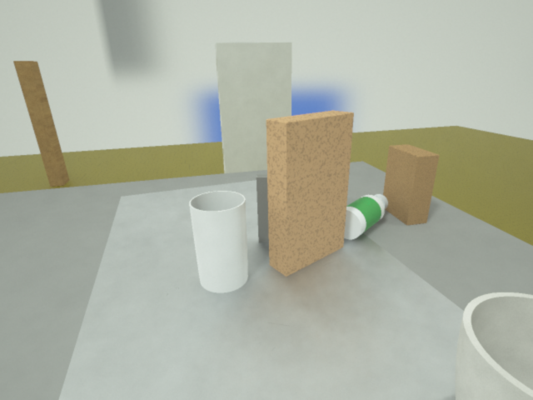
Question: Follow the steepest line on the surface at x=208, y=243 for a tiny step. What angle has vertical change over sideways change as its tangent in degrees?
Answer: about 89°

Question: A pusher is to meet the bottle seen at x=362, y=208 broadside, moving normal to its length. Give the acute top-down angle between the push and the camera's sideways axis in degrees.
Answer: about 43°

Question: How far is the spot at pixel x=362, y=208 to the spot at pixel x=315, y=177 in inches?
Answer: about 5.5 inches

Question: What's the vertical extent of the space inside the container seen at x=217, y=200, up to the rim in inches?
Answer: about 3.8 inches

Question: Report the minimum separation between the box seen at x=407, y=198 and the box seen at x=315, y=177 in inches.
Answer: about 5.4 inches

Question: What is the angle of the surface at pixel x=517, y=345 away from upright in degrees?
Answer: about 8°

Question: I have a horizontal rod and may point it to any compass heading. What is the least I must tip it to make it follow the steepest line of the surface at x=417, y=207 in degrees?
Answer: about 90°

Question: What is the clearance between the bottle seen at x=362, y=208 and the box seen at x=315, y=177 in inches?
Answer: about 0.8 inches

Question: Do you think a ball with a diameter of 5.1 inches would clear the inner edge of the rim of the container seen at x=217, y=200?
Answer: no

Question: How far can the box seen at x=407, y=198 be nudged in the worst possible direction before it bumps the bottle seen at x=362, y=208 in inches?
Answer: about 0.6 inches

